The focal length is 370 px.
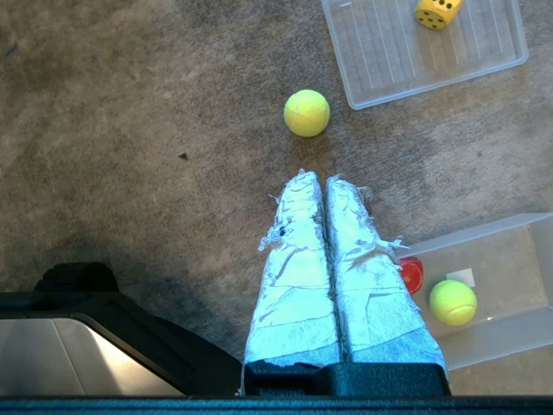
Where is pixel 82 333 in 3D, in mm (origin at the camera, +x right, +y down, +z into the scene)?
(-183, 119, 356)

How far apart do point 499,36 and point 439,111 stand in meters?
0.14

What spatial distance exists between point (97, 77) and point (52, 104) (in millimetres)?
84

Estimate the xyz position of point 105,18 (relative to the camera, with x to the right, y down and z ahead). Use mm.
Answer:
(-262, -290, 578)

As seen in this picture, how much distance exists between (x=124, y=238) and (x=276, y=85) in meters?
0.34

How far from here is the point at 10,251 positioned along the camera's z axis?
62.3 centimetres

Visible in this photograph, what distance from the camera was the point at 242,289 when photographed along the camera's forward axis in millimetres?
599

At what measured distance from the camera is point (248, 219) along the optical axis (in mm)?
588

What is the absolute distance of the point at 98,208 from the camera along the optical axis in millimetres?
605

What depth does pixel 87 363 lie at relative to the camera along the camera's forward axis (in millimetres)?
360

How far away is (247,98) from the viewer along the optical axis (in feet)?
1.88

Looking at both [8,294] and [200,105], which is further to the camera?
[200,105]

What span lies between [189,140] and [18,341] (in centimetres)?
34.0

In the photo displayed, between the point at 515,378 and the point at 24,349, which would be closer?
the point at 24,349

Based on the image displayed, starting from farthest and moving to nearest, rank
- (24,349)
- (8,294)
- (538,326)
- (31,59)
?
(31,59), (538,326), (8,294), (24,349)

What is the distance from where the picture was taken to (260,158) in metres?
0.58

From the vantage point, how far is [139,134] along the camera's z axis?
0.59 m

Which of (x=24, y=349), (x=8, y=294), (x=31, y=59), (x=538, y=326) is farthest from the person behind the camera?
(x=31, y=59)

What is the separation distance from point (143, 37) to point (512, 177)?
0.60 m

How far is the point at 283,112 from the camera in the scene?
22.41 inches

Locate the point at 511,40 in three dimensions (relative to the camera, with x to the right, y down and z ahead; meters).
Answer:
(0.346, -0.246, 0.531)

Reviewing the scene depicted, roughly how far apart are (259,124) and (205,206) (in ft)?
0.50

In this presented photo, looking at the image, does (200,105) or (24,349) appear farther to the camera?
(200,105)
